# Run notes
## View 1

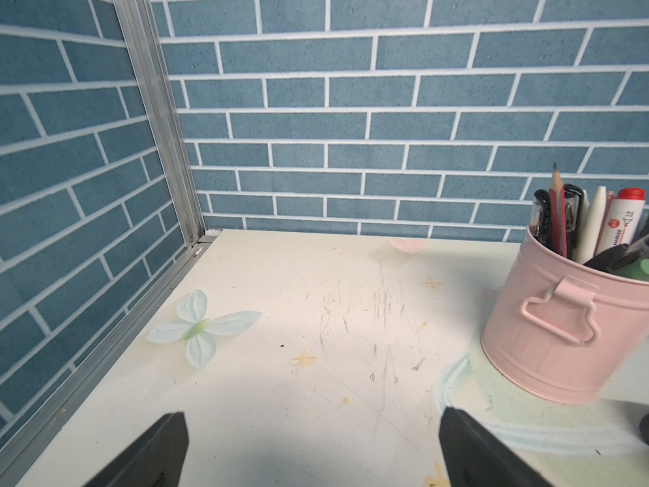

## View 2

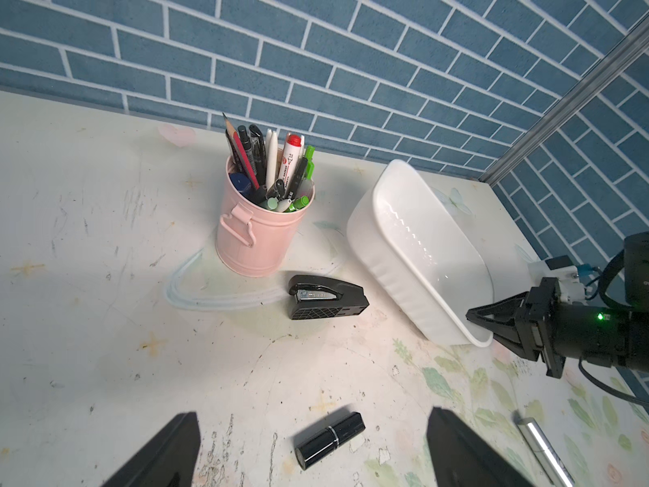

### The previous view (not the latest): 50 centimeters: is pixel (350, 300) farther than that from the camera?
no

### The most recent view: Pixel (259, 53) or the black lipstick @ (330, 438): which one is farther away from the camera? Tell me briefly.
pixel (259, 53)

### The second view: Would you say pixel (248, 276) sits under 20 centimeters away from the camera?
no

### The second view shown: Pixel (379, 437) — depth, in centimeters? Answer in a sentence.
I'd estimate 29.8 centimeters.

